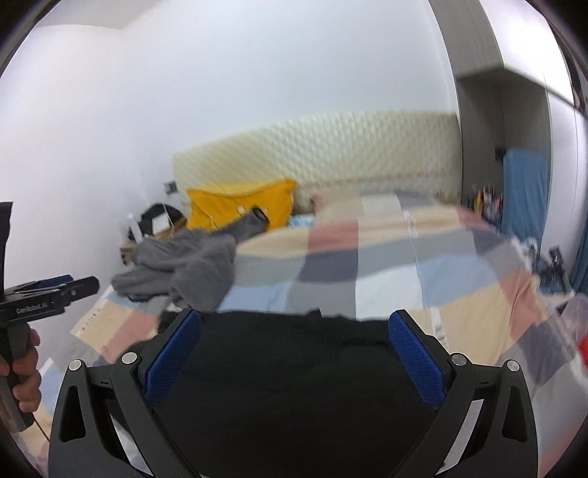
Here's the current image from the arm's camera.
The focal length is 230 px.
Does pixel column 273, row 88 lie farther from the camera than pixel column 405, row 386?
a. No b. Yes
b.
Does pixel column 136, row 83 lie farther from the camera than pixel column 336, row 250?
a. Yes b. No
a.
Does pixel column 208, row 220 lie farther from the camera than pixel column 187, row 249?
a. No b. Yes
b.
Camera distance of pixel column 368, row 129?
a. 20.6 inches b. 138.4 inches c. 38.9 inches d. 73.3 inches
c.
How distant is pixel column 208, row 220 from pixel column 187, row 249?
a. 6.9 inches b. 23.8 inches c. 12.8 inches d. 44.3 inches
c.
